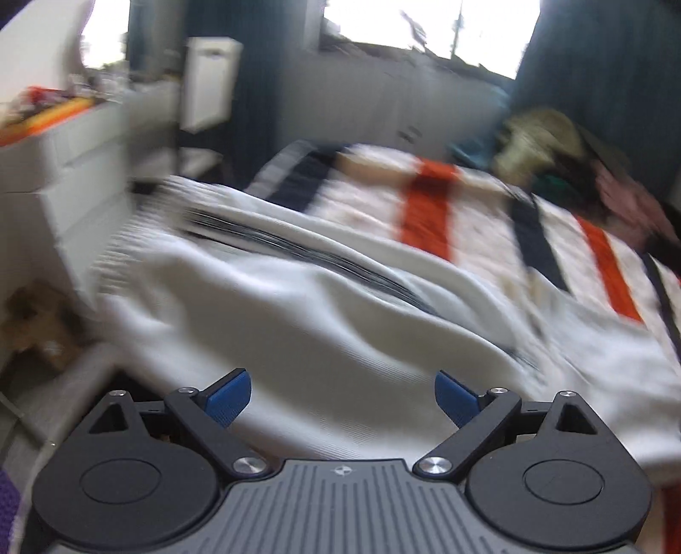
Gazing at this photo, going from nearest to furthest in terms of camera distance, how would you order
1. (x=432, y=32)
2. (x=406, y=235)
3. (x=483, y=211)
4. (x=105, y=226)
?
(x=406, y=235)
(x=483, y=211)
(x=105, y=226)
(x=432, y=32)

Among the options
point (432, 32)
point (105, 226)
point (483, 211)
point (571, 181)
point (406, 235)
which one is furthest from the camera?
point (432, 32)

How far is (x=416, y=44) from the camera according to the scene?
1.260 m

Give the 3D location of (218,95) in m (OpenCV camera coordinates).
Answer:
(-0.519, -0.830, 1.053)

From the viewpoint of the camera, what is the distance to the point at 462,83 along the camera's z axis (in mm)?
1352

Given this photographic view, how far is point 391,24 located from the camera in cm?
128.7

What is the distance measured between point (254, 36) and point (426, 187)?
1.539m

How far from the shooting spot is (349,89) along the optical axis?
4.916 feet

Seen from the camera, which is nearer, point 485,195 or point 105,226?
point 485,195

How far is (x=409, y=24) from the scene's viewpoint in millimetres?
1194

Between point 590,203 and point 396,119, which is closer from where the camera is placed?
point 590,203

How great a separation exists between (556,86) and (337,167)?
5.042 feet

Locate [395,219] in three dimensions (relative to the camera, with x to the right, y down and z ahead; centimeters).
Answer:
(7.3, -11.2, 45.1)

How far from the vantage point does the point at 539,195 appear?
46.16 inches

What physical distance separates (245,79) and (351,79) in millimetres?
588

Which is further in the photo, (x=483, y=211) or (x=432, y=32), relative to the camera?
(x=432, y=32)

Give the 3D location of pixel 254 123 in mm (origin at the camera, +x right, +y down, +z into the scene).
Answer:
(-519, -992, 1588)

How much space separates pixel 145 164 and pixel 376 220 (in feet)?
4.330

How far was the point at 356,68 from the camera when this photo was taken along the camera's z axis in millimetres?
1421

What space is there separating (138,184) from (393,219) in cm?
117.8

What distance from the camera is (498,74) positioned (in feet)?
4.295

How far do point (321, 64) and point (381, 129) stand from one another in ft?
1.697

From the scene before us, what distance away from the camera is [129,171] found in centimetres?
89.8
